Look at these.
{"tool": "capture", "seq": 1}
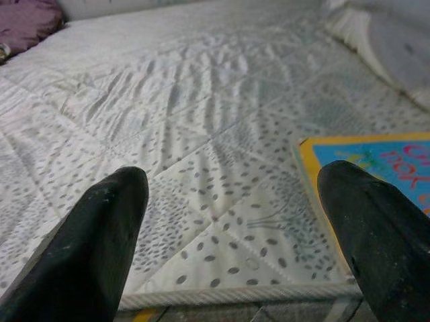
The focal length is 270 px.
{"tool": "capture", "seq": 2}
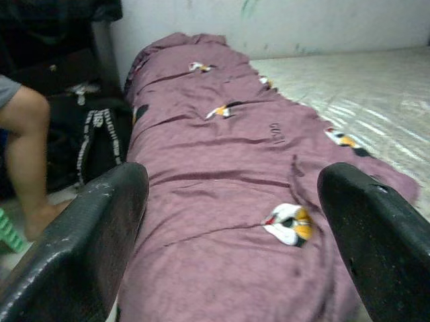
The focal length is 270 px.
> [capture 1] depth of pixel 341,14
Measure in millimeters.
about 522 millimeters
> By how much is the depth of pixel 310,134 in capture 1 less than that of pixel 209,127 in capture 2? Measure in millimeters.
336 millimeters
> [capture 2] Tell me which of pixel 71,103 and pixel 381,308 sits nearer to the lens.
pixel 381,308
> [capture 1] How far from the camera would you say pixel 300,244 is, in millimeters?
about 225 millimeters
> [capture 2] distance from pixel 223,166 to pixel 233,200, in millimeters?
about 93 millimeters
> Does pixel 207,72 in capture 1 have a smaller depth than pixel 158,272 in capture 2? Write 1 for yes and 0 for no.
0
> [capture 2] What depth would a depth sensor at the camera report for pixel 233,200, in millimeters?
about 443 millimeters
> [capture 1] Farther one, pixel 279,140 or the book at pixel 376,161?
pixel 279,140
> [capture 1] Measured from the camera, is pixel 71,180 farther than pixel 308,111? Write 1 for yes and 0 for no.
0
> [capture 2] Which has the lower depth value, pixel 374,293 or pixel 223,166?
pixel 374,293
